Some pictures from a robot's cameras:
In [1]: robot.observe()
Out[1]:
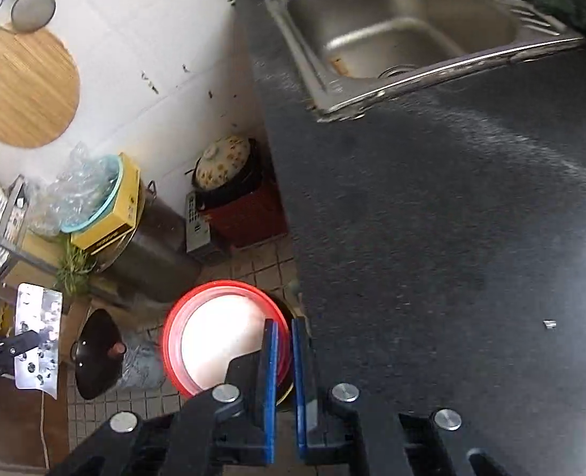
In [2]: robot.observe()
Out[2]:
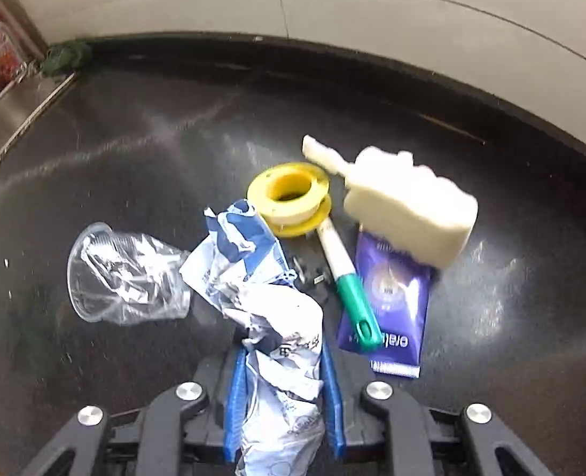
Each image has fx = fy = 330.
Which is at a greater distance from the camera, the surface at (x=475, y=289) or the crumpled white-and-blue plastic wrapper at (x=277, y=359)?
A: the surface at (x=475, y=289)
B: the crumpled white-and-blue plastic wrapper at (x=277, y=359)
A
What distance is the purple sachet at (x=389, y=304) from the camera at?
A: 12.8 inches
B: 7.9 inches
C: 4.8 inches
B
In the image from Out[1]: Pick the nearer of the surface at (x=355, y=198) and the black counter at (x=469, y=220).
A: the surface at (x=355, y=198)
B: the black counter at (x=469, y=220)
B
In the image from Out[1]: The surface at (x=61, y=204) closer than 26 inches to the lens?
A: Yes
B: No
B
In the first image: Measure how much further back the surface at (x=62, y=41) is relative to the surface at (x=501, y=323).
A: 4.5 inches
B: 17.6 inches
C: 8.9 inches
B
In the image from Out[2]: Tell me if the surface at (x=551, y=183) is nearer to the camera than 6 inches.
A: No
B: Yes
A
